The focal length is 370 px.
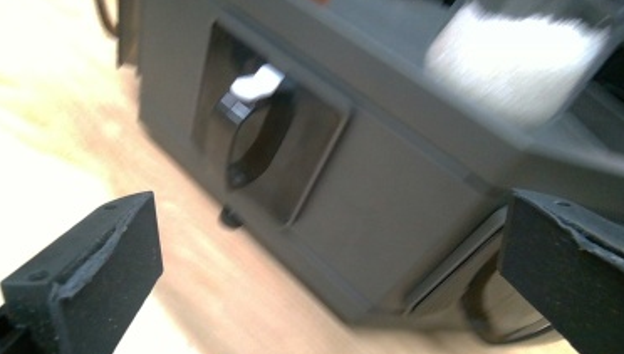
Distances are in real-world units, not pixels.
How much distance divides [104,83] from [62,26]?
0.07m

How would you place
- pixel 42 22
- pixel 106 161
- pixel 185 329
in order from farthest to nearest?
1. pixel 42 22
2. pixel 106 161
3. pixel 185 329

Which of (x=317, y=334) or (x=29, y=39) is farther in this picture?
(x=29, y=39)

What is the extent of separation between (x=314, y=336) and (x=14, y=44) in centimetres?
22.1

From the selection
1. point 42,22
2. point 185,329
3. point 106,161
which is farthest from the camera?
point 42,22

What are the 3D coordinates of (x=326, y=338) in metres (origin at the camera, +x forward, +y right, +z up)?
(0.128, 0.005, -0.057)

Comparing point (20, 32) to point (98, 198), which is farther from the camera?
point (20, 32)

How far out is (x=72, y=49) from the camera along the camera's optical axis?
0.668ft

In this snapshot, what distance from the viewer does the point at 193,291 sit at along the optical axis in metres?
0.13

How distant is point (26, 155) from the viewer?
0.15m

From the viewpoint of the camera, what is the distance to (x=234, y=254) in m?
0.14

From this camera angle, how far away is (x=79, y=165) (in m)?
0.15

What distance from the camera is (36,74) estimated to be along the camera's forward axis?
181 mm

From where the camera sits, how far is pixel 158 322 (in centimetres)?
11.5

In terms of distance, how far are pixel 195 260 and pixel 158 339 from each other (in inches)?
1.19

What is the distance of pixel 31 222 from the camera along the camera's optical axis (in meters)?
0.13

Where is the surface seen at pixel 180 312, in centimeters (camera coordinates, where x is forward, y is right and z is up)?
(12.0, -4.4, -4.5)

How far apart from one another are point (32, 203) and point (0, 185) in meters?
0.02

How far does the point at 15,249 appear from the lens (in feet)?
0.39

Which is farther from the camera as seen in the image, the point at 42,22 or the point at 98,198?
the point at 42,22

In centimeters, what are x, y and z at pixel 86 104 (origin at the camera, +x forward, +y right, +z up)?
(17.5, -11.2, 3.6)

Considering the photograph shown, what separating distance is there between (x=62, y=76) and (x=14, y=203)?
86mm
